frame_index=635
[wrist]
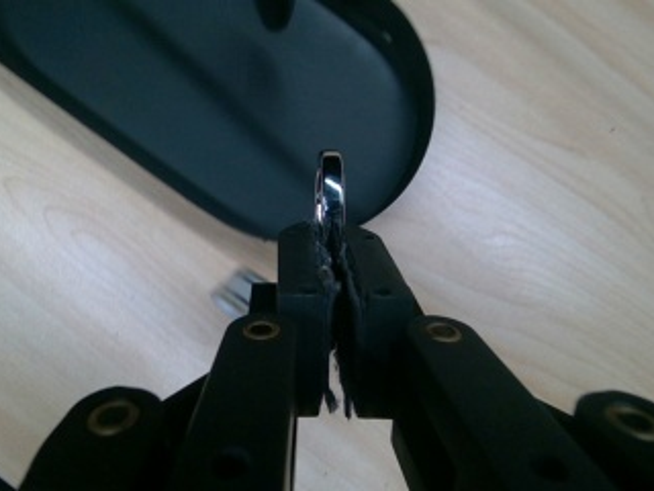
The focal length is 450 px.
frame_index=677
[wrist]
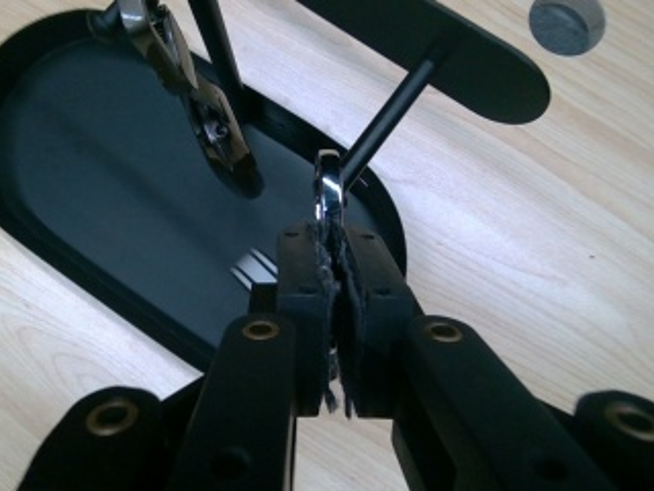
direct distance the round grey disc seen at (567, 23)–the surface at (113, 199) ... 13 inches.
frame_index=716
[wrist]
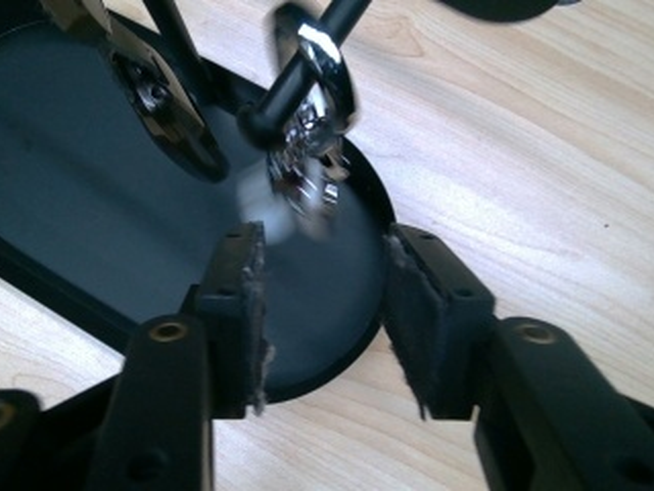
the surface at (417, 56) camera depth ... 11 inches.
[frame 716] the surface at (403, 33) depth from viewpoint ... 11 inches.
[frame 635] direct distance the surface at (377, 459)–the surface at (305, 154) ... 7 inches.
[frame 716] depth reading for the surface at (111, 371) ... 10 inches.
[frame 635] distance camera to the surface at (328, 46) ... 11 inches.
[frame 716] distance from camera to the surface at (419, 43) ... 11 inches.
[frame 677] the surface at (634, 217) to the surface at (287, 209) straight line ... 9 inches.
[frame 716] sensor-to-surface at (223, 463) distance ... 10 inches.
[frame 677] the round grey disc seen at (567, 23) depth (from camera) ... 12 inches.
